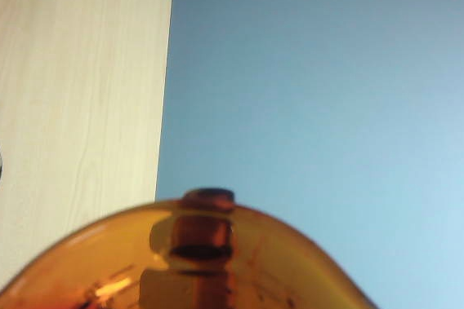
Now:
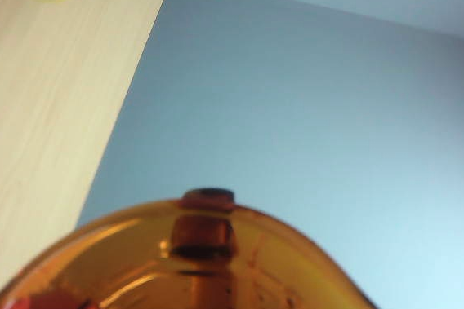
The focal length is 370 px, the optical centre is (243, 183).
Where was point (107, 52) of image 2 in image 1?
[136, 15]
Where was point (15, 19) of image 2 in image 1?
[39, 4]
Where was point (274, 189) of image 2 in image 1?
[339, 111]
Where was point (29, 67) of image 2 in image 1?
[67, 49]
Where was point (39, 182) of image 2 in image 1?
[111, 159]
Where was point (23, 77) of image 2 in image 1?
[64, 61]
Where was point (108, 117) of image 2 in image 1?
[156, 82]
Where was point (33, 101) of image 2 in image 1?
[81, 82]
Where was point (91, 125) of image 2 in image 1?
[143, 94]
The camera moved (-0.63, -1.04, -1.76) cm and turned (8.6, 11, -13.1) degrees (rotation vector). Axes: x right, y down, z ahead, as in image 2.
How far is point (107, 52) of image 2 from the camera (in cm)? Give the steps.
Match in image 1: (136, 15)
Lens distortion: small
With the camera's turn undone = (136, 15) rotated by (-8.6, -11, 13.1) degrees = (100, 42)
Shift in y = 42 − 52 = -10 px
Pixels from centre = 42 − 183 = -141 px
Depth = (focal length × move down − pixels from centre × move ahead) / shift = (370 × (-1.04) − (-141) × (-1.76)) / (-10) = (-384.8 − 248.16) / (-10) = -632.96 / (-10) = 63.3 cm
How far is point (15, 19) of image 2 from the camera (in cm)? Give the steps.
Match in image 1: (39, 4)
Lens distortion: small
With the camera's turn undone = (39, 4) rotated by (-8.6, -11, 13.1) degrees = (-1, 1)
Shift in y = 1 − 19 = -18 px
Pixels from centre = 1 − 183 = -182 px
Depth = (focal length × move down − pixels from centre × move ahead) / shift = (370 × (-1.04) − (-182) × (-1.76)) / (-18) = (-384.8 − 320.32) / (-18) = -705.12 / (-18) = 39.2 cm
